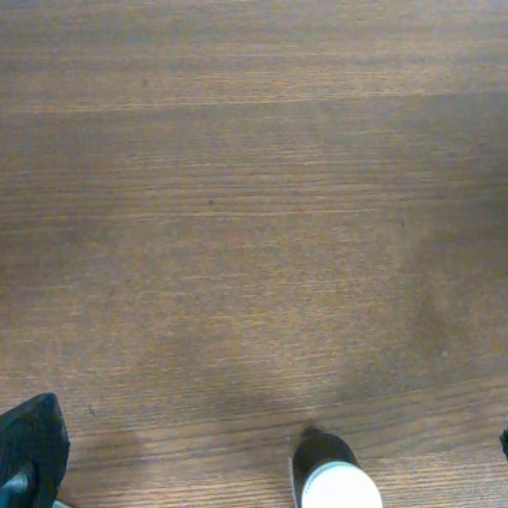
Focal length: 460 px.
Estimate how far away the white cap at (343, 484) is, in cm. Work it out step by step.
Physical span ≈ 2.7 cm
Endpoints: (305, 484), (374, 484)
Apparent span = 374 - 305 = 69 px
Depth = focal length × physical span / apparent span = 460 × 2.7 / 69 = 18.0 cm
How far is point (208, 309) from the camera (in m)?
0.32
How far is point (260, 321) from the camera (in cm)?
31.3
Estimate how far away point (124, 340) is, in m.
0.31
